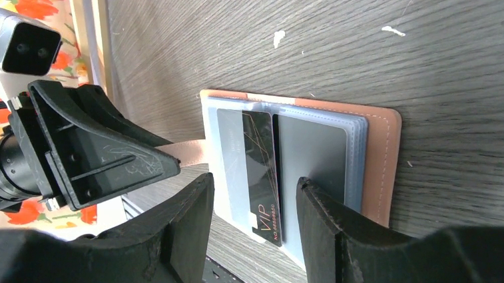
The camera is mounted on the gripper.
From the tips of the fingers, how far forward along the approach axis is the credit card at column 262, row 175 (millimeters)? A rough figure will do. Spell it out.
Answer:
sixteen millimetres
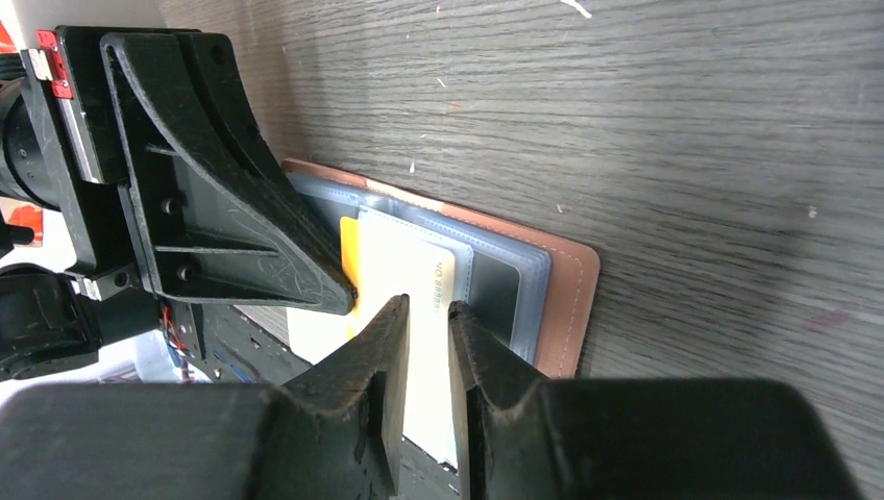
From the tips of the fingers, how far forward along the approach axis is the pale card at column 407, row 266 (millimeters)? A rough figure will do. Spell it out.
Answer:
nineteen millimetres
